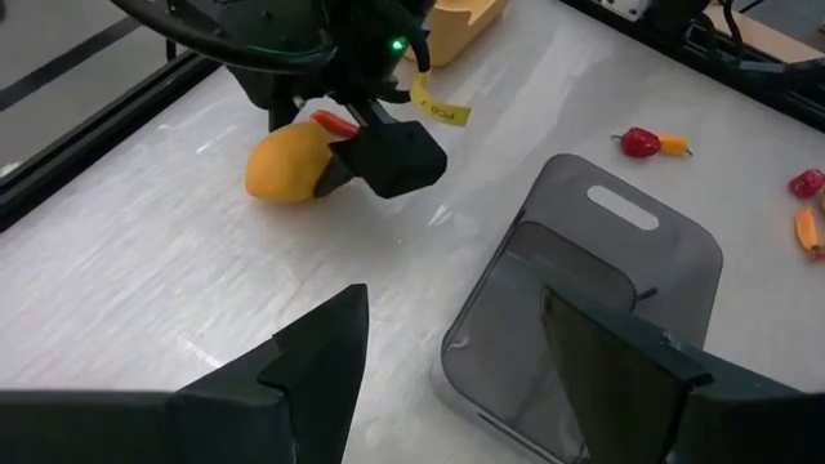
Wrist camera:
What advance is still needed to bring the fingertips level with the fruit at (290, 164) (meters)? 0.208
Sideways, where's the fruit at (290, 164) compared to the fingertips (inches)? left by 4.0
